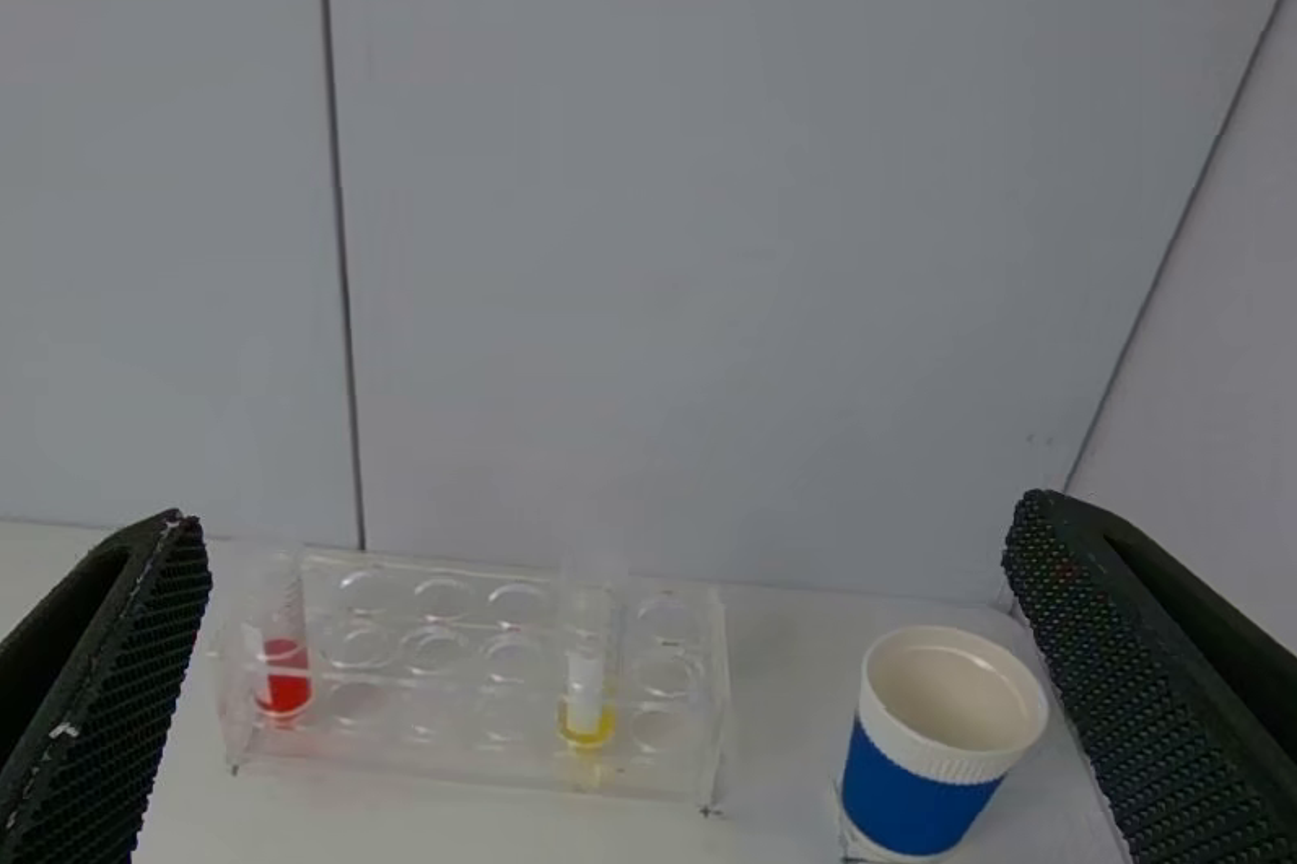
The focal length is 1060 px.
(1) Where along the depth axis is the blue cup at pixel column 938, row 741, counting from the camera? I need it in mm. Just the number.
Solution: 428
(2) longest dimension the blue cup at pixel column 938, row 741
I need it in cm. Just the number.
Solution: 11
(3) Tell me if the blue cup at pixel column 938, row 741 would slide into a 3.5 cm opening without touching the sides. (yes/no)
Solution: no
